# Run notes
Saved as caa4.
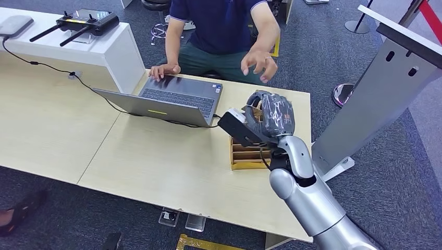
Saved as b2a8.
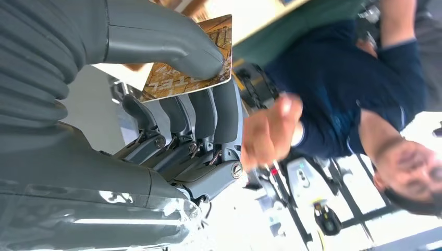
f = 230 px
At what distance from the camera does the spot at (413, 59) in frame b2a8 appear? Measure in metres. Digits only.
0.552
